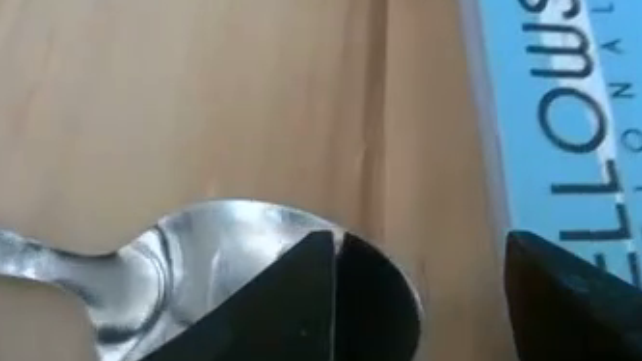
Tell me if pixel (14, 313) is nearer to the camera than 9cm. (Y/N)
N
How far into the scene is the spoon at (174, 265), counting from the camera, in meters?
0.121m
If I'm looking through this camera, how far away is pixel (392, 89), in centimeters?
14.1cm
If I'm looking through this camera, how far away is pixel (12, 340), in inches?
4.8in
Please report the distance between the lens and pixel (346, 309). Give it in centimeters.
10.8cm
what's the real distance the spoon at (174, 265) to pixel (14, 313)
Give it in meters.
0.032m
